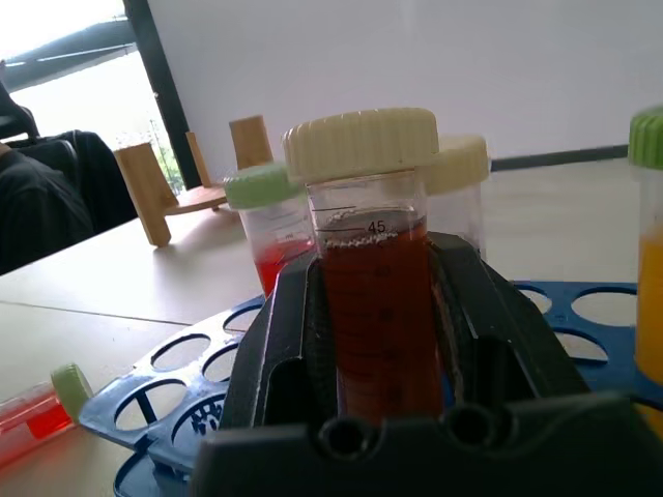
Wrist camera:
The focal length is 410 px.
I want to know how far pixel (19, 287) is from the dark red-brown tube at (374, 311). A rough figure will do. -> ~658 mm
